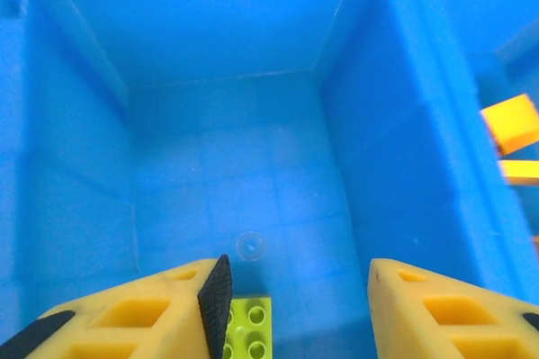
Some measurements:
How far must the jaws travel forward to reach the level of the green brick at (247, 334) (inches)? A rough figure will do. Number only.
2
Left or right: which way must the jaws travel to line up with the green brick at (247, 334)?
left
What is the vertical displacement of the green brick at (247, 334) from the gripper axis in the tool frame (inches)? A rough figure will do. Number only. Count up as positive.
-4
